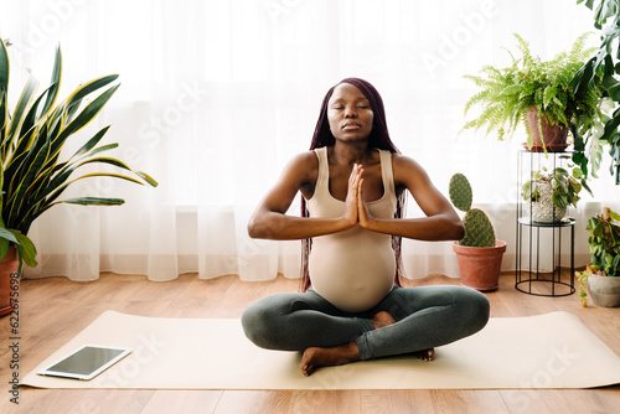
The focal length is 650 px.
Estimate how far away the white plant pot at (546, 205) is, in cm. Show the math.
Opposite edges: (546, 180), (546, 223)
Real size ~ 19.5 cm
Apparent size = 223 - 180 = 43 px
Depth = focal length * real size / apparent size = 650 * 19.5 / 43 = 294.8 cm
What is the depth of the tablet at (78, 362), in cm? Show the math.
Opposite edges: (37, 373), (131, 350)
Real size ~ 33.0 cm
Apparent size = sqrt((131 - 37)**2 + (373 - 350)**2) = 97 px
Depth = focal length * real size / apparent size = 650 * 33.0 / 97 = 221.1 cm
